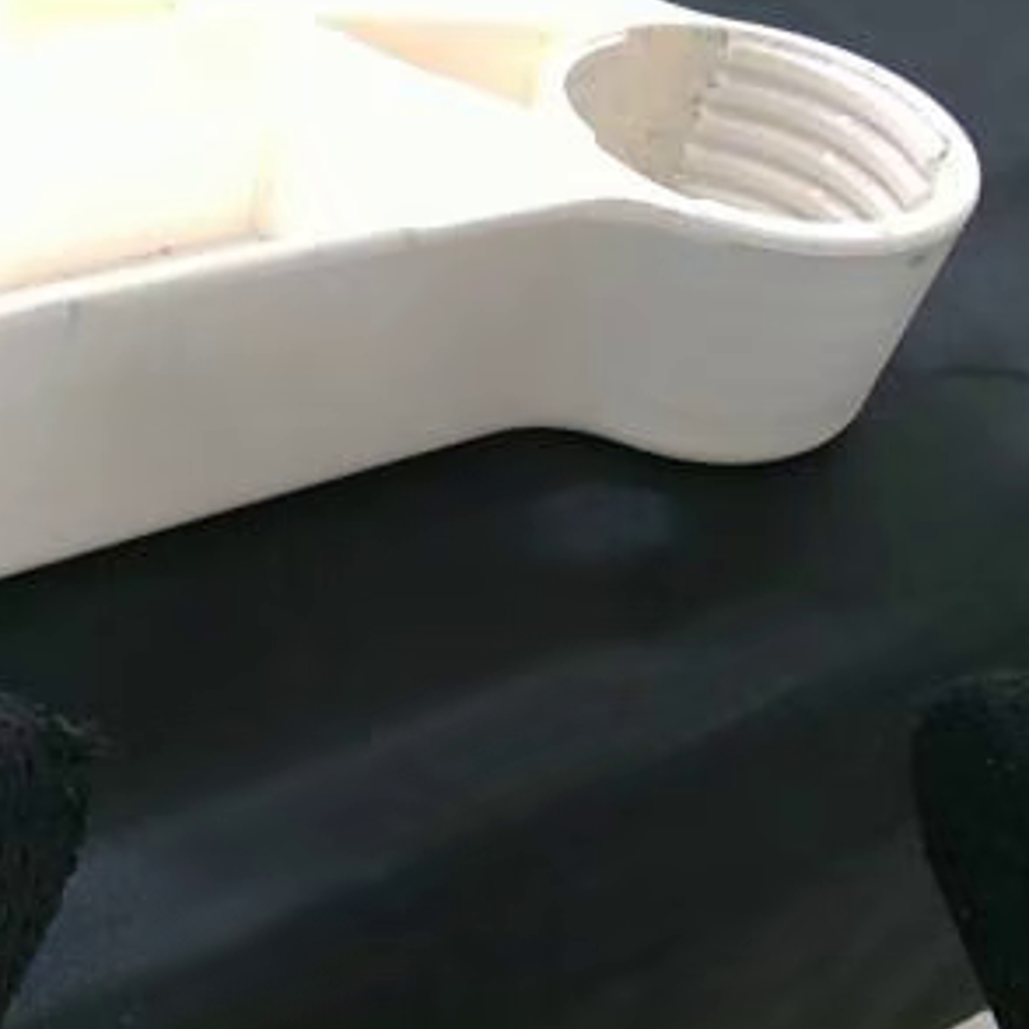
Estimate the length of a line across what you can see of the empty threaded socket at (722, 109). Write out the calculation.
True size ≈ 5.1 cm
Edge pixels: (576, 64), (940, 178)
Size in pixels = √((940 - 576)² + (178 - 64)²) = 381 px
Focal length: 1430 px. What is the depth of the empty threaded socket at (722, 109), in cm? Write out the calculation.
Depth = focal length × true size / size in pixels = 1430 × 5.1 / 381 = 19.1 cm
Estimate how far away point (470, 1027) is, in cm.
16.5
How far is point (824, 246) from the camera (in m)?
0.165
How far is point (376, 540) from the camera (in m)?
0.175
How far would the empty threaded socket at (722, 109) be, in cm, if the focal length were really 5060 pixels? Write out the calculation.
Depth = focal length × true size / size in pixels = 5060 × 5.1 / 381 = 67.7 cm
